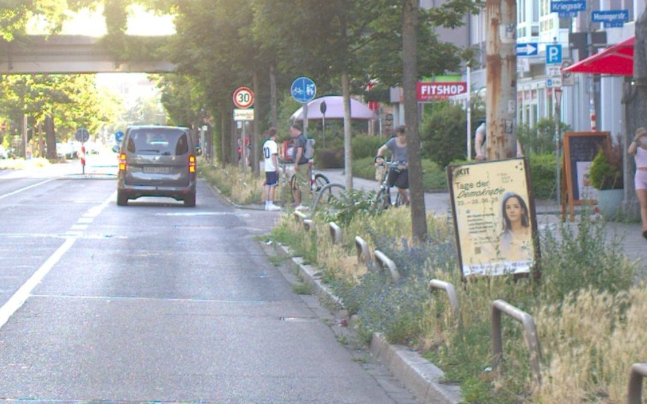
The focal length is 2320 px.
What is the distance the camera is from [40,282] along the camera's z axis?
976 inches

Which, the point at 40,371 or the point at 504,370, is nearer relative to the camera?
the point at 504,370

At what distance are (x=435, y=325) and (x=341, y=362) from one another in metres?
0.73

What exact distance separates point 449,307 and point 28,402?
3788mm

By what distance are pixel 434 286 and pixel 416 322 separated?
30 cm

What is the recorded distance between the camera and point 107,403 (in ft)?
45.4

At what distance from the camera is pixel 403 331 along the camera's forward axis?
54.9 ft

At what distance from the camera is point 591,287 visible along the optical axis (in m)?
16.3

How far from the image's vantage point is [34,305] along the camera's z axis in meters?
21.7

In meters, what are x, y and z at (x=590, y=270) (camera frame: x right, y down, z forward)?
(1.87, 0.47, 16.33)

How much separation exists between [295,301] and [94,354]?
263 inches

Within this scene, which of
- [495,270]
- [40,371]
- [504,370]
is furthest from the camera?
[495,270]

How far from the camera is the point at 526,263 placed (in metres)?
17.4

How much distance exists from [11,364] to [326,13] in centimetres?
1632

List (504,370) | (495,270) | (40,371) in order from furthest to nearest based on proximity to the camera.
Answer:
1. (495,270)
2. (40,371)
3. (504,370)

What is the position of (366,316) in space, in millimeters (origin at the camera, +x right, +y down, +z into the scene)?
(373, 981, 20055)

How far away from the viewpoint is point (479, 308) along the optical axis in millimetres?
16313

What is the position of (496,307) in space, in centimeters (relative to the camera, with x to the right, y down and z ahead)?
(124, 75, 1672)

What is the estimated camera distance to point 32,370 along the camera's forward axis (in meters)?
15.6

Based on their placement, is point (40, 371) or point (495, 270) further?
point (495, 270)

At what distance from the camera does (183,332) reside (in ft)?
62.2

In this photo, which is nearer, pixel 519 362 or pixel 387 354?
pixel 519 362

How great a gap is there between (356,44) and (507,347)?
17.4 meters
